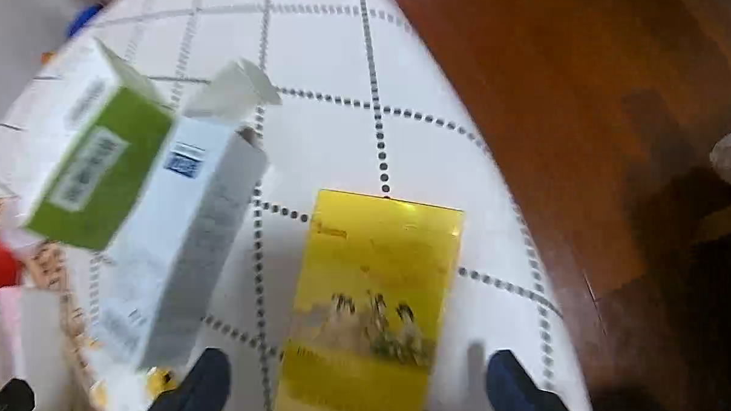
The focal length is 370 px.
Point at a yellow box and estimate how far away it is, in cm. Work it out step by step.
Location: (378, 259)
Edge pixels: (293, 314), (436, 344)
Size in the image = sqrt((436 - 293)^2 + (344 - 314)^2) = 146 px
Physical size ≈ 5.3 cm
Distance = focal length * physical size / size in the image = 370 * 5.3 / 146 = 13.4 cm
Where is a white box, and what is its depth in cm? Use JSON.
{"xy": [163, 261], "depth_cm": 12.7}
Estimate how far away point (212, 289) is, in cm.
15.9
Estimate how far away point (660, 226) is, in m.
0.498
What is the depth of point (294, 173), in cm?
16.2
